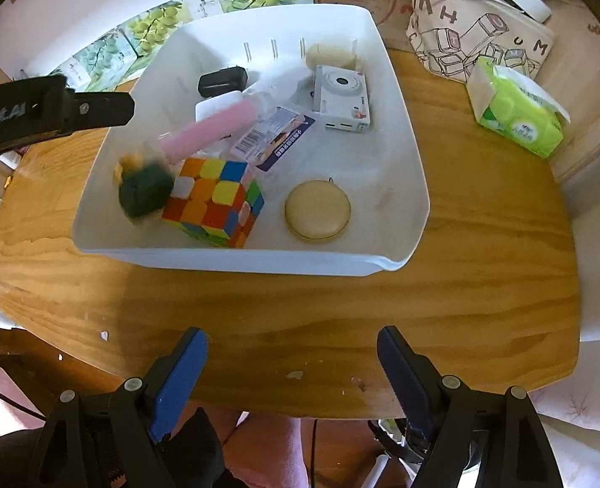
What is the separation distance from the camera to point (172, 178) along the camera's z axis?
17.5cm

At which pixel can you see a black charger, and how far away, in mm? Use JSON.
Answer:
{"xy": [222, 81], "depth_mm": 257}

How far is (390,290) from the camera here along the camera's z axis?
0.201 m

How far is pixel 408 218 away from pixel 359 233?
6.2 centimetres

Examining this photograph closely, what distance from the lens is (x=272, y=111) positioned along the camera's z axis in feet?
0.693

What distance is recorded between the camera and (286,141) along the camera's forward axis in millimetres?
207

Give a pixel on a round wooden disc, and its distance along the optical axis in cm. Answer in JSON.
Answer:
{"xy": [316, 210], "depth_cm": 20.6}

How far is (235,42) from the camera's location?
0.265 meters

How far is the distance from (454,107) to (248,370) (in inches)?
15.07

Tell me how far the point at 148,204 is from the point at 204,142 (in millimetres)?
67

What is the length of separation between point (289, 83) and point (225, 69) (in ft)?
0.296

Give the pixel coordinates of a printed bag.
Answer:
[477,35]

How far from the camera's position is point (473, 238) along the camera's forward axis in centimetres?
21.1

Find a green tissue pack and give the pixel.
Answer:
(517, 106)

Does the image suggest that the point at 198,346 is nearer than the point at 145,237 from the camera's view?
Yes

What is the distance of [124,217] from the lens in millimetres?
193

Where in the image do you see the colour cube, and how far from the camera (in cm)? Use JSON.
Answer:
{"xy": [214, 200], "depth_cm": 16.9}

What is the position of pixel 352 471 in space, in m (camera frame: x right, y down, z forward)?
(0.199, 0.809, 0.646)

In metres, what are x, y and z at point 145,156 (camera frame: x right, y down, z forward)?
(-0.153, -0.090, 0.215)

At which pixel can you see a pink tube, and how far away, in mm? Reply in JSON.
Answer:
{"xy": [214, 131], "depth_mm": 192}

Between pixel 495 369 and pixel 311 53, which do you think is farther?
pixel 311 53

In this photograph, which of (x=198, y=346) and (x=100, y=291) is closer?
(x=198, y=346)

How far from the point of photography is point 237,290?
0.679 feet
